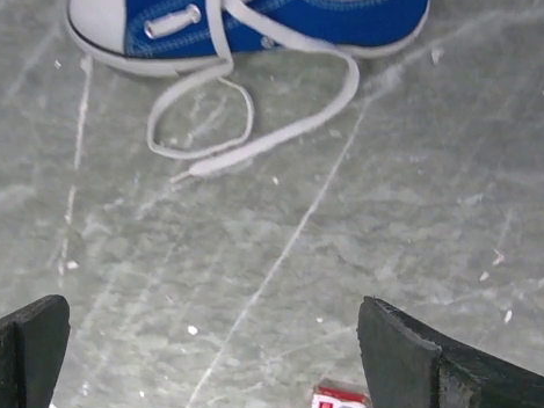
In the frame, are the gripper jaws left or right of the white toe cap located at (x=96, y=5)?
right

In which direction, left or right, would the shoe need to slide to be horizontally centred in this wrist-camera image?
right

